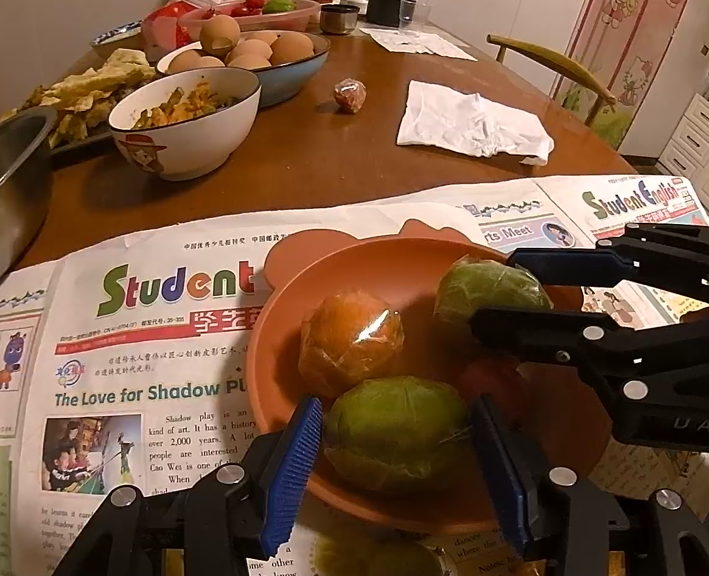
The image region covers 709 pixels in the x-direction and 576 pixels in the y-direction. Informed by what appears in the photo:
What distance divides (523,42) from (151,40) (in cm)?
110.4

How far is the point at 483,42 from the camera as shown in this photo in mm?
1129

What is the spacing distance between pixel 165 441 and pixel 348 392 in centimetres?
8.4

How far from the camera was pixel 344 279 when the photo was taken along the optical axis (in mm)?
174

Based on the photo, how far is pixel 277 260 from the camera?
0.551 ft

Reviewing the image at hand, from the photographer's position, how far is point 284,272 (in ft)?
0.534

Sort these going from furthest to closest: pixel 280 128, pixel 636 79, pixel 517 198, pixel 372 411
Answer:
pixel 636 79 → pixel 280 128 → pixel 517 198 → pixel 372 411

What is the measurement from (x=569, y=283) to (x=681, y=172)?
10.547 ft

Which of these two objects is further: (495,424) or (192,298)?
(192,298)

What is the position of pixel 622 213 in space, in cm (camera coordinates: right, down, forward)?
(24.2, -7.4, 27.5)

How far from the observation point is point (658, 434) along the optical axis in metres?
0.070

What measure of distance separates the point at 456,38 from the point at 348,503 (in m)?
0.842

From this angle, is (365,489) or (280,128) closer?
(365,489)

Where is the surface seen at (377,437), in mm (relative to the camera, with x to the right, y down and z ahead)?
(6, 45, 107)

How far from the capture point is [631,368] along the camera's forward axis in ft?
0.287

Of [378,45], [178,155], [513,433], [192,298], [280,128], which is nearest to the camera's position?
[513,433]

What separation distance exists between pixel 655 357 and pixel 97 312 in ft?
0.806

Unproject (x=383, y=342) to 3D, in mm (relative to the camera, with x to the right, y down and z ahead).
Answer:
(10, 19, 133)

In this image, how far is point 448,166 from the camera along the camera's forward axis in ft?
0.934

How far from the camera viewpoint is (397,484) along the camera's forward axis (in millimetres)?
106

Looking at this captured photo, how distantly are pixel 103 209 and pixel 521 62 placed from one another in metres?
1.605

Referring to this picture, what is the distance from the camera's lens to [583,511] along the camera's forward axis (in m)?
0.055

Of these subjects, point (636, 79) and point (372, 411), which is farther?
point (636, 79)
